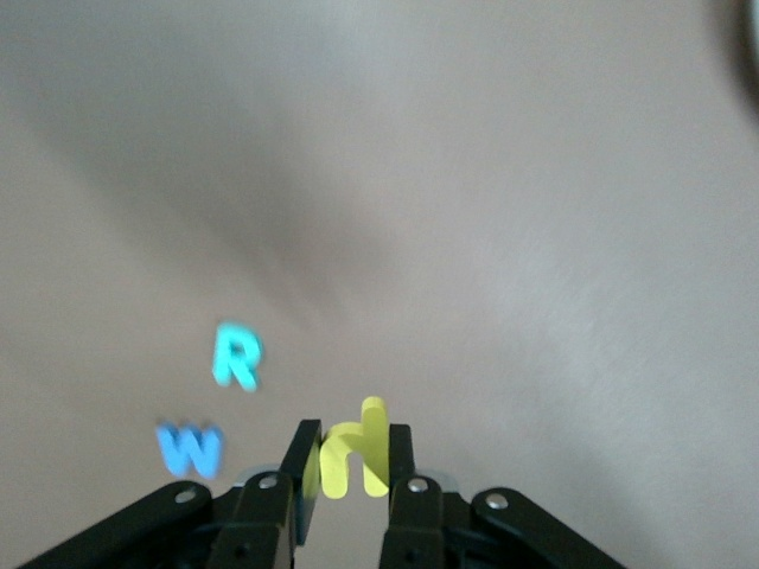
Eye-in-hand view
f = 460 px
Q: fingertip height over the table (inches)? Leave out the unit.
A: 4.3
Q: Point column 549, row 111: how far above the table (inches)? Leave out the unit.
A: 0.0
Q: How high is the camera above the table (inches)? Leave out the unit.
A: 9.9
